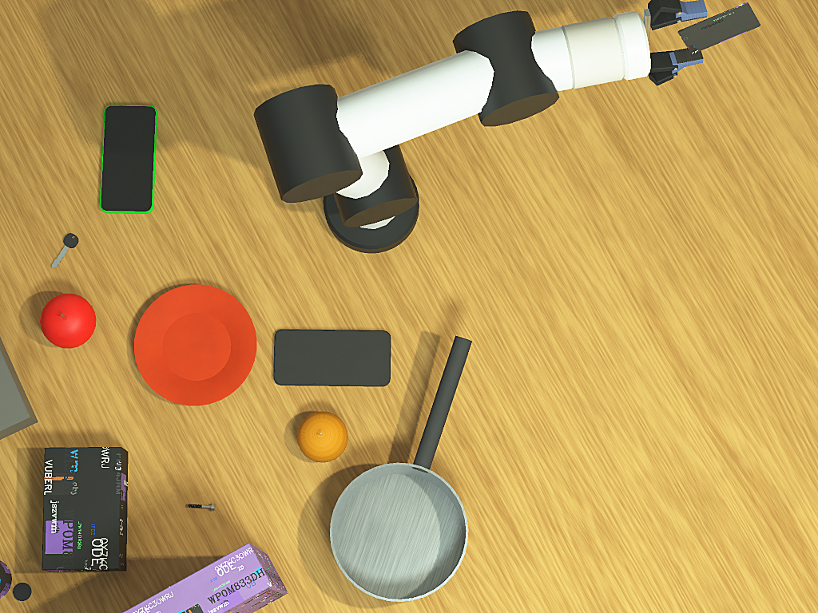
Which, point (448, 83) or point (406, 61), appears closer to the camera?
point (448, 83)

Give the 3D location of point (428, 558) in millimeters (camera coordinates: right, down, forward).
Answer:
(25, 320, 2525)

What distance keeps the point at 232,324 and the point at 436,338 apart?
0.866 ft

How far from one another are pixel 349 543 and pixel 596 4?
0.79m

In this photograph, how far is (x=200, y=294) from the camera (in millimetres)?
2575

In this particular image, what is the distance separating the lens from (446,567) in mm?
2523

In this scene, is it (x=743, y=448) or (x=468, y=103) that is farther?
(x=743, y=448)

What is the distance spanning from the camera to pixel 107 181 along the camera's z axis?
8.559ft

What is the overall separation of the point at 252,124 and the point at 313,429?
1.389ft

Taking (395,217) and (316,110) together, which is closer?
(316,110)

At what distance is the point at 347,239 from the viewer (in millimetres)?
2566

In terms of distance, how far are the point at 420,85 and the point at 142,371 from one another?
0.59m

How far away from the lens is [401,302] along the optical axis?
258.6 cm

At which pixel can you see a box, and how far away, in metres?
[85, 509], 2.482 metres

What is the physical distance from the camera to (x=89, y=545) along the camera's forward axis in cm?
247.4

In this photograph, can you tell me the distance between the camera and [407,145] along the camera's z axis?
103.25 inches

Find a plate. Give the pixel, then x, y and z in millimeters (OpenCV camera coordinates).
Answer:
(195, 345), at (-276, 50, 2575)

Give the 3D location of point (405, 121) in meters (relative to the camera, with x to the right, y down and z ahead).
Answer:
(-0.004, -0.205, 2.208)

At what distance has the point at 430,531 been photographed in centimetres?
253.1
